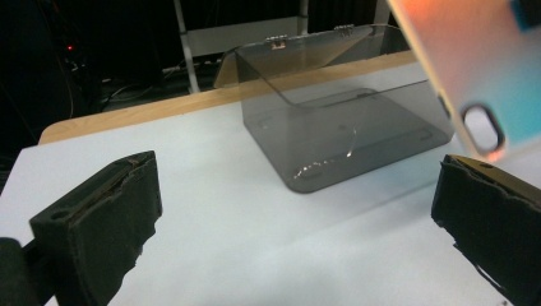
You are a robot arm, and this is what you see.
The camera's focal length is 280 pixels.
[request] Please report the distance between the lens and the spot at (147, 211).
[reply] Depth: 8.0 centimeters.
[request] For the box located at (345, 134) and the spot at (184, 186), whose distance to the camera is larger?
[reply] The spot at (184, 186) is further.
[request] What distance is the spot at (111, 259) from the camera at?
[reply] Somewhere near 6.5 centimeters.
